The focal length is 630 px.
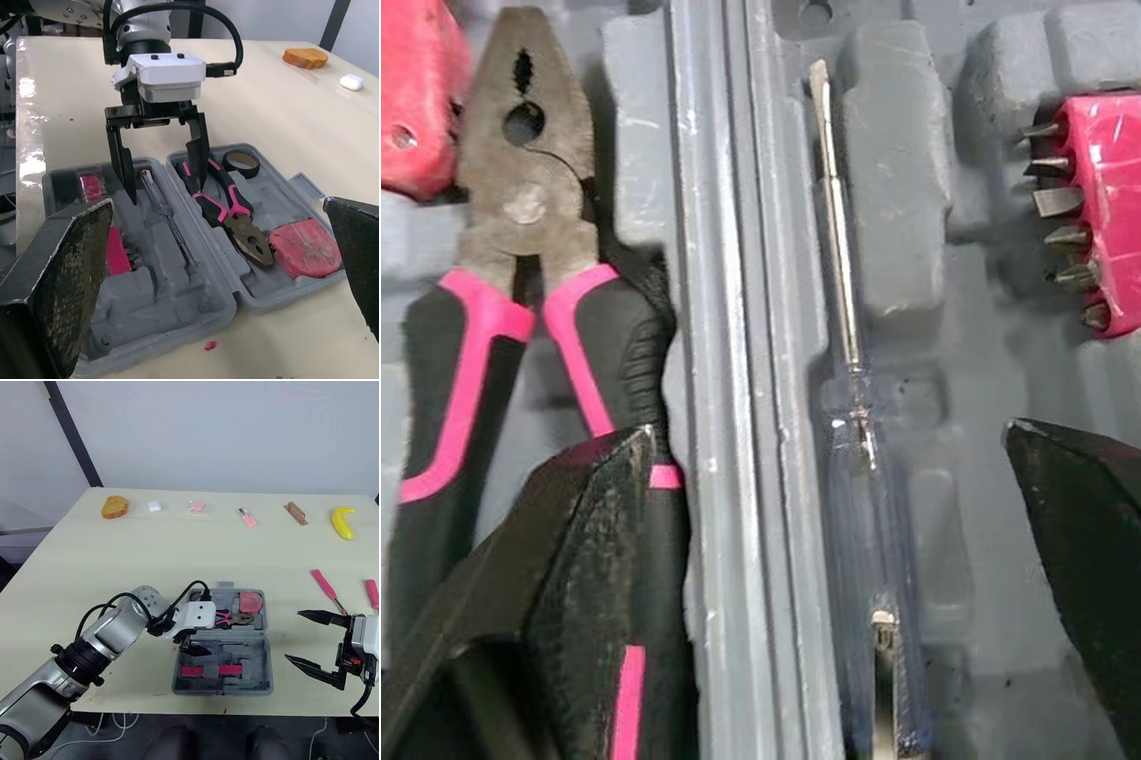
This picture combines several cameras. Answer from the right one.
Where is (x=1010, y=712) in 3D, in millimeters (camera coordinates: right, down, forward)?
(44, 59, 109)

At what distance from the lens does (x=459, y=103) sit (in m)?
0.133

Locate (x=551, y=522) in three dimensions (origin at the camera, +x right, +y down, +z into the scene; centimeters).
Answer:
(-2.4, 1.6, 7.1)

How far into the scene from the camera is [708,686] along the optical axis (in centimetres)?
10.2

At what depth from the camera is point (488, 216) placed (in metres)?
0.120

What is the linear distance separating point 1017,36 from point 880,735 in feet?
0.435

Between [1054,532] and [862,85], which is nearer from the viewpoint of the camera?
[1054,532]

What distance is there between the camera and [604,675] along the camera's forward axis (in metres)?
0.082

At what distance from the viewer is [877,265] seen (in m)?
0.117

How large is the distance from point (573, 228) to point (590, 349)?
25 mm

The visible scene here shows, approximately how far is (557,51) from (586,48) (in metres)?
0.011

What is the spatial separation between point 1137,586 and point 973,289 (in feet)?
0.219

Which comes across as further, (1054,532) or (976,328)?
(976,328)

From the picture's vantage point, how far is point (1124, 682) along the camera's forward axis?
0.072 meters

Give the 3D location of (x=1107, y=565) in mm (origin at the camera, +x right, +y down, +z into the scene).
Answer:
(43, 23, 75)

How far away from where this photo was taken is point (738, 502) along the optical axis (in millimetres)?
107

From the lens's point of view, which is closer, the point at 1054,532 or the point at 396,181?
the point at 1054,532

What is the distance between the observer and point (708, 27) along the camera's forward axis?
0.125 m

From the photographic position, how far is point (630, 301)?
11.6cm

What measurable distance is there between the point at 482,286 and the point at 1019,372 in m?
0.102

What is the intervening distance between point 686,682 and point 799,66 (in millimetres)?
121
